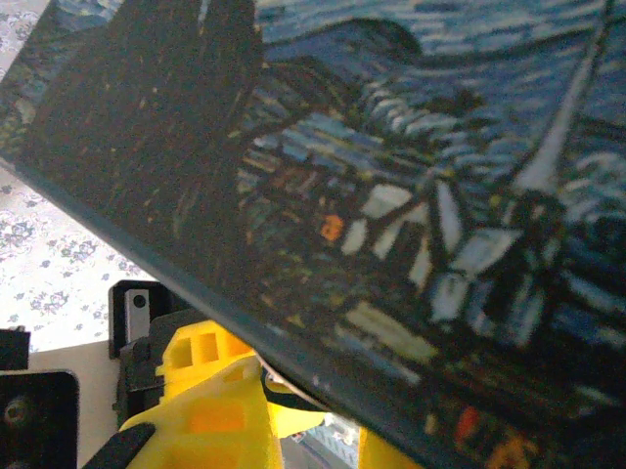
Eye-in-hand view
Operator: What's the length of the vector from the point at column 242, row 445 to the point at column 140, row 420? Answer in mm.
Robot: 20
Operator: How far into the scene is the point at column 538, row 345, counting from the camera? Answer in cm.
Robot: 4.7
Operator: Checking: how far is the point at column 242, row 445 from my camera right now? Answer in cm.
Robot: 5.9
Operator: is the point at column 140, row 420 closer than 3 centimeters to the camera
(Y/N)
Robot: N
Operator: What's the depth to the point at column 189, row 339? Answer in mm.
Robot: 155
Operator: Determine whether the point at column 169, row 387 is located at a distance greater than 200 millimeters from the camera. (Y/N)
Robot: N
